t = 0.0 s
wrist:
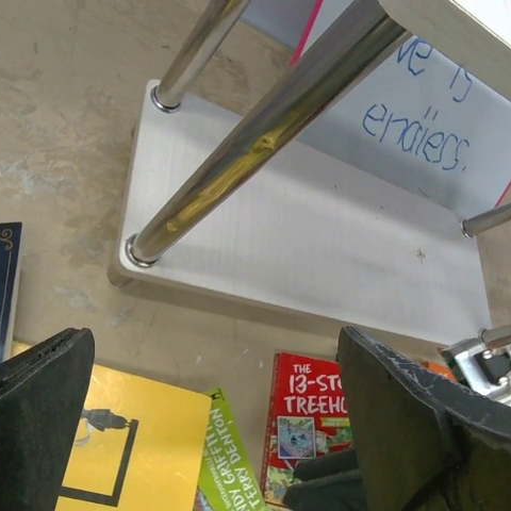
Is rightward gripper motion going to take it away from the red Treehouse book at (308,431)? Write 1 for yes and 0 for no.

0

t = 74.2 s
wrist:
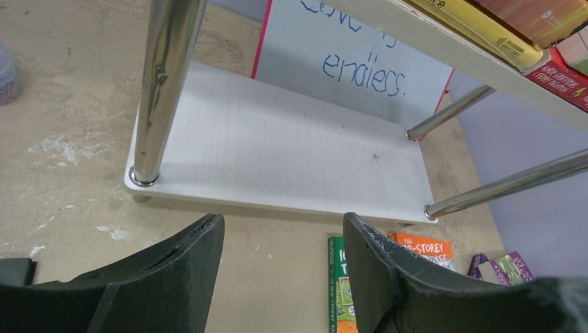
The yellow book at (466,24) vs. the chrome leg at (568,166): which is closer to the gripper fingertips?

The yellow book.

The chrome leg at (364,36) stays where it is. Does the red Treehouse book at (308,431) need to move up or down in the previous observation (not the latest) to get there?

Up.

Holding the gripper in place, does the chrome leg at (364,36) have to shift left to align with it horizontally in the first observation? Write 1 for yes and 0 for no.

1

